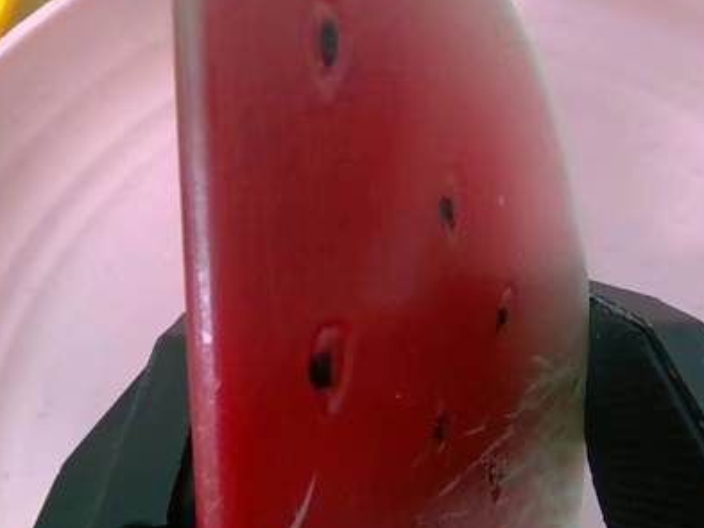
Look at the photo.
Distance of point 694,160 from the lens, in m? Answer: 0.124 m.
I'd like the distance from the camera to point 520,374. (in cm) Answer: Roughly 8.1 cm.
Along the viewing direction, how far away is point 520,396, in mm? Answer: About 81 mm from the camera.
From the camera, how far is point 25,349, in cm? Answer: That's 12.9 cm.
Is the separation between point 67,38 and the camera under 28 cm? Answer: Yes.
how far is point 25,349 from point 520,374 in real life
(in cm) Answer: 9.2 cm
